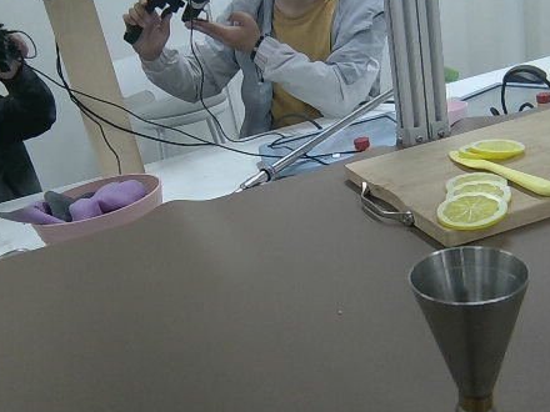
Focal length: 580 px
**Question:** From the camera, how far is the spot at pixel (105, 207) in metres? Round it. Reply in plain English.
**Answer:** Somewhere near 0.82 meters.

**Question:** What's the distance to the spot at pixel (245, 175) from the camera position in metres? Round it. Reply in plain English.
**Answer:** It's roughly 1.15 meters from the lens.

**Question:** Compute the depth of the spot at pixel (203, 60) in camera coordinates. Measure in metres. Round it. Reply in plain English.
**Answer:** It's about 1.63 meters away.

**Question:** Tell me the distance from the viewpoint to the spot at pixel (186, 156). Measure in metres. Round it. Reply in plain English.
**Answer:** 1.39 meters, roughly.

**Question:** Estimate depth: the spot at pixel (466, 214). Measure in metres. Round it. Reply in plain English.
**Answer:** Approximately 0.50 meters.

